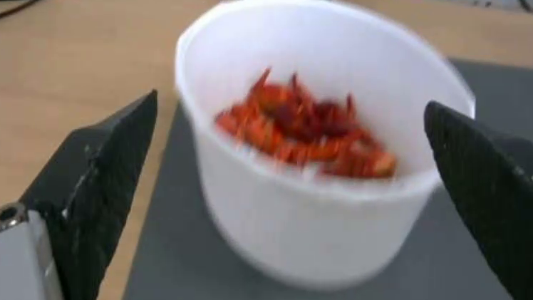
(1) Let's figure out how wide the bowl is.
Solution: ~18.3 centimetres.
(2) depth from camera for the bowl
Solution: ~33.4 centimetres.
